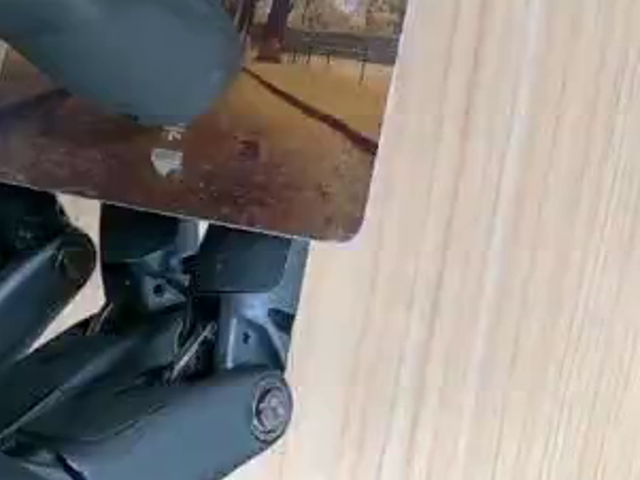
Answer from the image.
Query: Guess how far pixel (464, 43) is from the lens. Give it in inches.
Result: 9.1 inches
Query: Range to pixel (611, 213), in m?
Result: 0.271 meters
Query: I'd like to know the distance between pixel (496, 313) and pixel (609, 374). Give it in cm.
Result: 5.1 centimeters
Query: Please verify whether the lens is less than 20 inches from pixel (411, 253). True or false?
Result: true
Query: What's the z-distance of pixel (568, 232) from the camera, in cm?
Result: 26.5 centimeters
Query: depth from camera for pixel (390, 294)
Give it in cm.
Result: 24.0 centimeters
